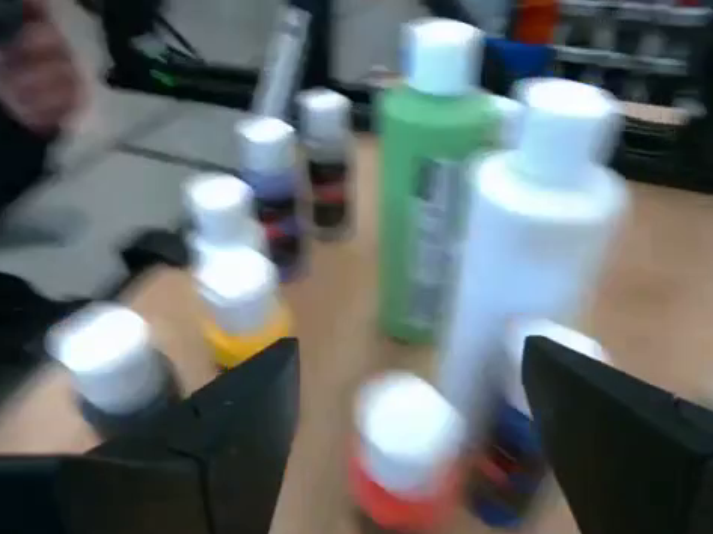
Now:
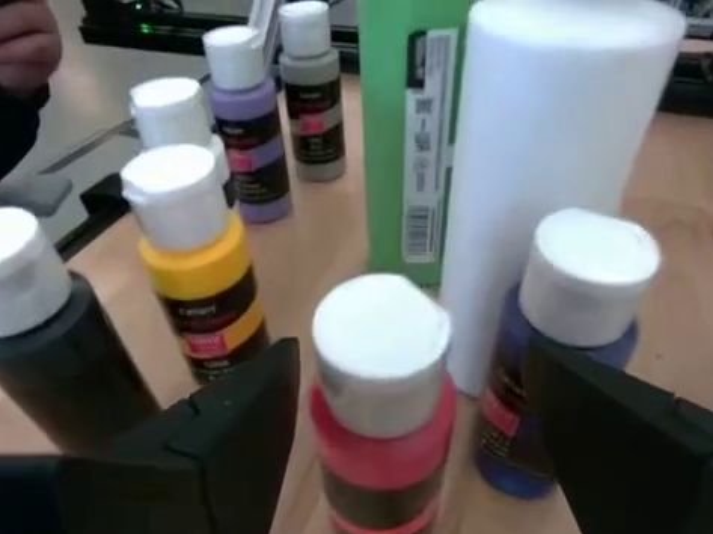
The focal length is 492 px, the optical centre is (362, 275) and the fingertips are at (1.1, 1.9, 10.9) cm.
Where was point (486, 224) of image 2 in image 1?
[482, 321]
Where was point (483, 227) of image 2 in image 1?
[480, 323]
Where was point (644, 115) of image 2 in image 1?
[596, 256]
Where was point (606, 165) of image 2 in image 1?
[569, 288]
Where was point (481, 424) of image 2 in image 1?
[476, 474]
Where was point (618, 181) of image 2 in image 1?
[578, 296]
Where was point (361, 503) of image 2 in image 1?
out of view
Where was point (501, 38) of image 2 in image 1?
[495, 203]
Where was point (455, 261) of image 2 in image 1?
[458, 343]
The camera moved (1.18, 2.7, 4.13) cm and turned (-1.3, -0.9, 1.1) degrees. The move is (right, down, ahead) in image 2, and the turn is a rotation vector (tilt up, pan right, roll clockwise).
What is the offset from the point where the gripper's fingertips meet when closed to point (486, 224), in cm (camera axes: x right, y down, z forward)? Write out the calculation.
Same point in image 1: (482, 321)
Lens distortion: small
With the camera's turn undone = (482, 321) rotated by (1.3, 0.9, -1.1) degrees = (491, 308)
Parallax in y = 308 - 224 = 84 px
Pixels from centre = 308 - 275 = 33 px
Depth = (focal length · move down - pixels from centre · move ahead) / parallax = (492 · 2.7 - 33 · 4.13) / 84 = (1328.4 - 136.29) / 84 = 1192.11 / 84 = 14.2 cm
Right of the camera = (x - centre x) · depth / focal length = (486 - 362) · 14.2 / 492 = 3.6 cm
Down from the camera = (y - centre y) · depth / focal length = (224 - 275) · 14.2 / 492 = -1.5 cm
From the fingertips = (right, down, depth) - fingertips = (3.6, -1.5, 14.2) - (1.1, 1.9, 10.9) = (2.5, -3.4, 3.3) cm
Between the fingers? no
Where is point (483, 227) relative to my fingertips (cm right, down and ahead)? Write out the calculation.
Same point in image 1: (480, 323)
Lens distortion: small
With the camera's turn undone = (480, 323) rotated by (1.3, 0.9, -1.1) degrees = (489, 310)
Parallax in y = 310 - 227 = 83 px
Pixels from centre = 310 - 275 = 35 px
Depth = (focal length · move down - pixels from centre · move ahead) / parallax = (492 · 2.7 - 35 · 4.13) / 83 = (1328.4 - 144.55) / 83 = 1183.85 / 83 = 14.3 cm
Right of the camera = (x - centre x) · depth / focal length = (483 - 362) · 14.3 / 492 = 3.5 cm
Down from the camera = (y - centre y) · depth / focal length = (227 - 275) · 14.3 / 492 = -1.4 cm
From the fingertips = (right, down, depth) - fingertips = (3.5, -1.4, 14.3) - (1.1, 1.9, 10.9) = (2.4, -3.3, 3.4) cm
Between the fingers? no
